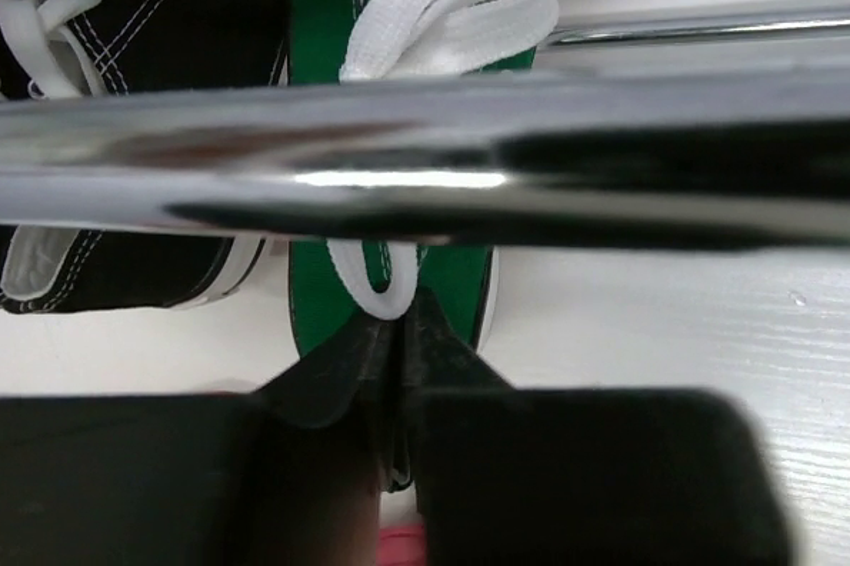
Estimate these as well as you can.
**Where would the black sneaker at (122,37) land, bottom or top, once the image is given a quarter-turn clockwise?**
top

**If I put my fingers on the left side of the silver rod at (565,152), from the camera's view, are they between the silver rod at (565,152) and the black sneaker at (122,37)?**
yes

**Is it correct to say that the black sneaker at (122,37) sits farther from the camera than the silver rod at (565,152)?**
yes

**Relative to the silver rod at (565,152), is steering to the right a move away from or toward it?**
toward

